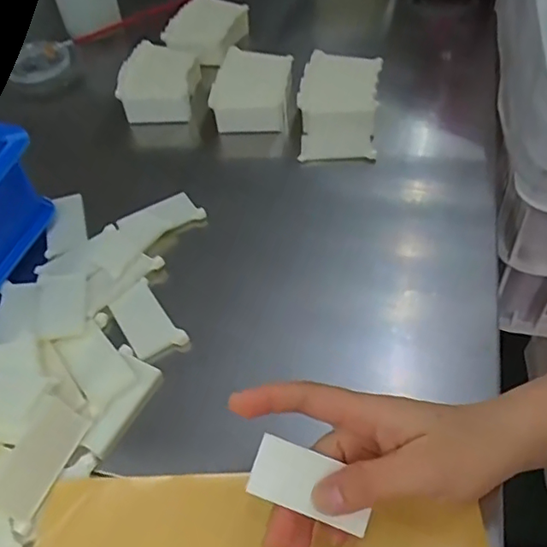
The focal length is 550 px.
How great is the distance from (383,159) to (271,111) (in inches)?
32.19

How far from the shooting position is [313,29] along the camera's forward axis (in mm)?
869

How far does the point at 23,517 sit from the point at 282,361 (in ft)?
4.74

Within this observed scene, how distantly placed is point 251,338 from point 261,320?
6.5 cm

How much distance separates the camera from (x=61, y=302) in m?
0.44

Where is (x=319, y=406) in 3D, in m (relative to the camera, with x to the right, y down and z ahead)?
(0.025, 0.073, 0.298)

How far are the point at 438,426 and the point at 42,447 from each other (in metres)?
0.25

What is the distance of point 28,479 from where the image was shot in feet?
1.14

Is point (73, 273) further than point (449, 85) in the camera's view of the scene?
No

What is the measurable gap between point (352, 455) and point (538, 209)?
30.0 centimetres

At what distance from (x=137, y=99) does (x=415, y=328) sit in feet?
4.28

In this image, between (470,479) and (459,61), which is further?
(459,61)

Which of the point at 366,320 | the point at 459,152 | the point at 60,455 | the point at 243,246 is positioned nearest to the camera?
the point at 60,455

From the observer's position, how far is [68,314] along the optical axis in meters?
0.43

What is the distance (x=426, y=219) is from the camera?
4.882 feet

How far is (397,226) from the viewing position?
151.3 cm

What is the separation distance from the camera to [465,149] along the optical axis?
1247 mm

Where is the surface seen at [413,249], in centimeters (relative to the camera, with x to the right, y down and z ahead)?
(40.1, -6.7, 156.8)

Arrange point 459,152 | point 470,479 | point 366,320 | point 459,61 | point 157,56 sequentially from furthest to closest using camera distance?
point 366,320, point 459,152, point 459,61, point 157,56, point 470,479

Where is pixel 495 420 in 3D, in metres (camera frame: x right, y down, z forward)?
(0.123, 0.082, 0.304)

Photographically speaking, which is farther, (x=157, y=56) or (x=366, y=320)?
(x=366, y=320)

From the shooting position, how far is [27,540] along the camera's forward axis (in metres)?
0.33

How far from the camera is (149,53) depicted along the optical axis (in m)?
0.64
